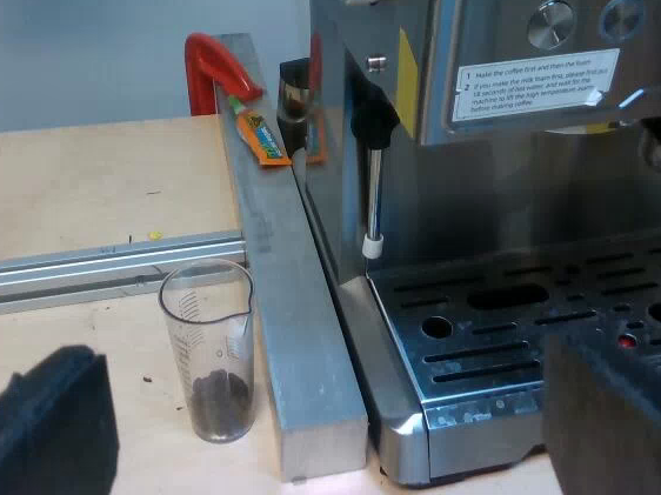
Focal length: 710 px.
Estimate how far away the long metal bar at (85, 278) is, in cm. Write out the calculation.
True size ≈ 3.8 cm
Edges: (81, 250), (88, 300)
Size in the image = √((88 - 81)² + (300 - 250)²) = 50 px
Distance from the camera = focal length × true size / size in the image = 710 × 3.8 / 50 = 54.0 cm
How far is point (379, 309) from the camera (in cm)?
46.2
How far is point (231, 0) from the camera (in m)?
1.182
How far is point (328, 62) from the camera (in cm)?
46.2
